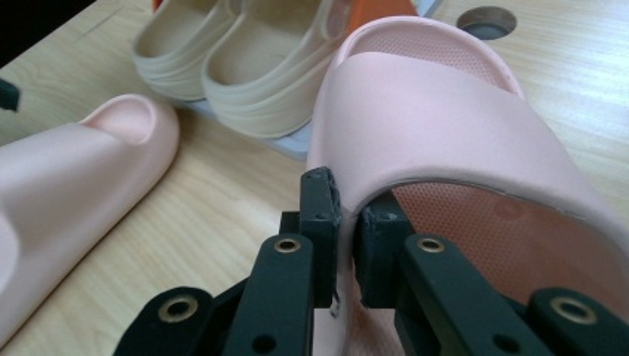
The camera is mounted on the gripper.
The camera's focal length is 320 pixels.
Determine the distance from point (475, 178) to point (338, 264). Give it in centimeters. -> 4.2 cm
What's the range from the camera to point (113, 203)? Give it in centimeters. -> 24.2 cm
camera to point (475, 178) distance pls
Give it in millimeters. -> 83 mm
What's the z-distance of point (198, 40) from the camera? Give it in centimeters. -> 26.8 cm
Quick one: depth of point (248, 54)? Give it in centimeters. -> 26.6 cm
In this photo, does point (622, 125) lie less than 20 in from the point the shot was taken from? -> yes
